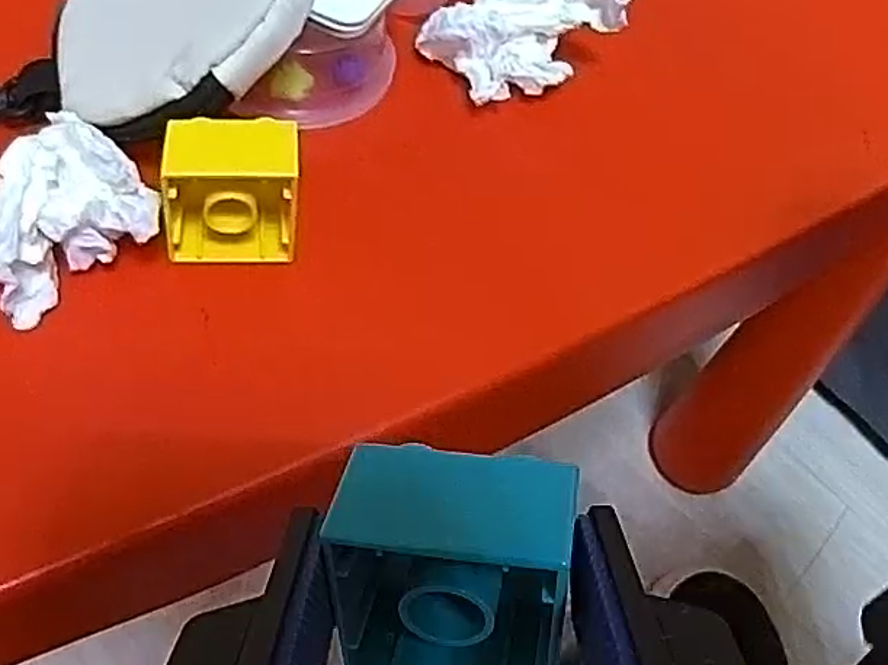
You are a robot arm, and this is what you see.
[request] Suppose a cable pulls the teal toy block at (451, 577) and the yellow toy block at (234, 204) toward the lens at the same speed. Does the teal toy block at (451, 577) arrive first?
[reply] Yes.
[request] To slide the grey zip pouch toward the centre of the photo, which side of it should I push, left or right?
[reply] Left.
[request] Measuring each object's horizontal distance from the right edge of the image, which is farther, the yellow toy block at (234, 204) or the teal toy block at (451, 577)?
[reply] The yellow toy block.
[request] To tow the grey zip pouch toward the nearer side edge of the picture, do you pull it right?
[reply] No.
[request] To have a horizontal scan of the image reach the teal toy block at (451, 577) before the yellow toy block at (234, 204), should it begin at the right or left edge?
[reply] Right.
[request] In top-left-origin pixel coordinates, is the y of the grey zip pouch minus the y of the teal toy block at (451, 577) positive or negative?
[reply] Negative.
